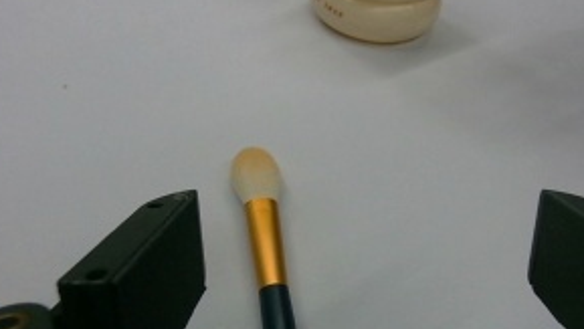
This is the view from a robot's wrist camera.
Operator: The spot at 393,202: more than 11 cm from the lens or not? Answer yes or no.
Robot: yes
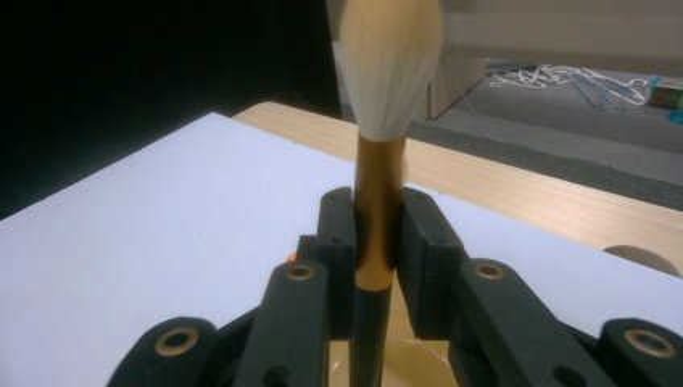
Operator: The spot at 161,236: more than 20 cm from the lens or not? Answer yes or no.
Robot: yes
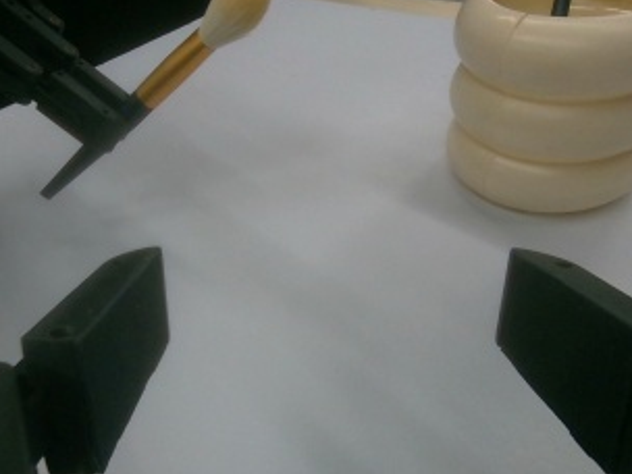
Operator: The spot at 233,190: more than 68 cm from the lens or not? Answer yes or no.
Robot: no
